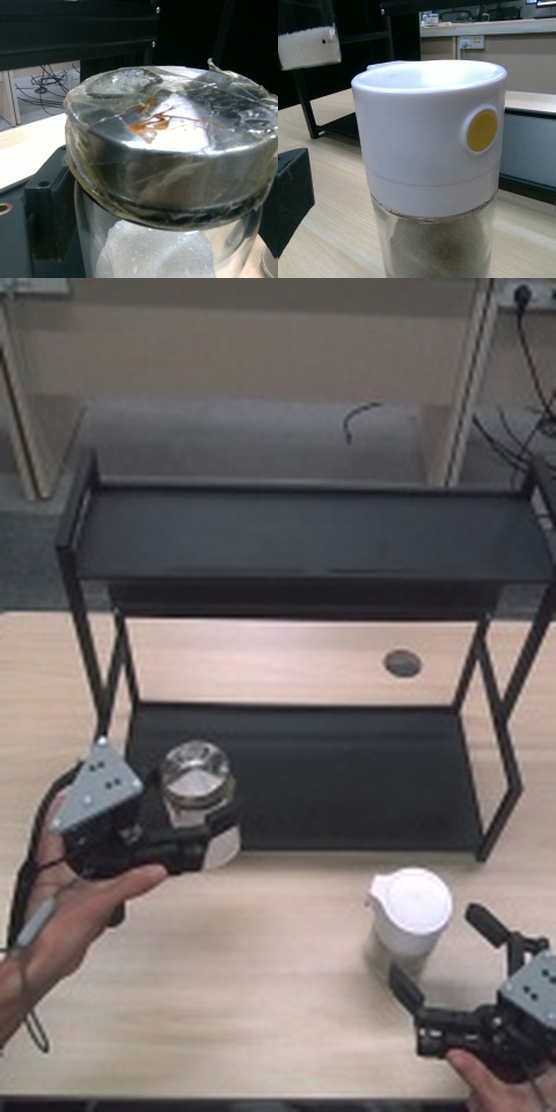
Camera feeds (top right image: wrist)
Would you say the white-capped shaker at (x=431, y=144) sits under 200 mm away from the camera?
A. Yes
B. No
A.
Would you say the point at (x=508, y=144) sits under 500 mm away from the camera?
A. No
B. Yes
B.
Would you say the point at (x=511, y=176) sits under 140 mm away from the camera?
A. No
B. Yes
A.
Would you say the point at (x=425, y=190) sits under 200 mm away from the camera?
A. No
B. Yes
B.
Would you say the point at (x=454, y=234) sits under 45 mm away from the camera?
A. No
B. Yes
A.
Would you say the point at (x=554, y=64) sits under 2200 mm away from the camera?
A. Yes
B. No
A.
